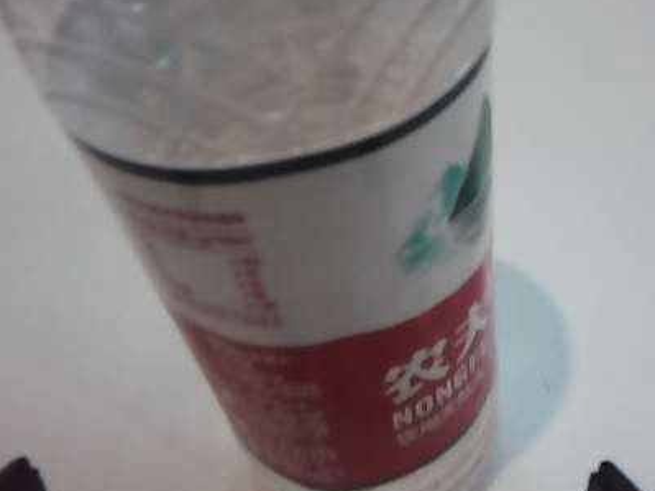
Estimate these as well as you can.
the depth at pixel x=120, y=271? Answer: 25.5 centimetres.
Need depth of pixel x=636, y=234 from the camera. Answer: 22.8 centimetres.
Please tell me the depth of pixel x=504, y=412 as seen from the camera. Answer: 19.9 centimetres.
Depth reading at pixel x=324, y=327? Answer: 11.4 centimetres.
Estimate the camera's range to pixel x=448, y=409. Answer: 14.6 centimetres.
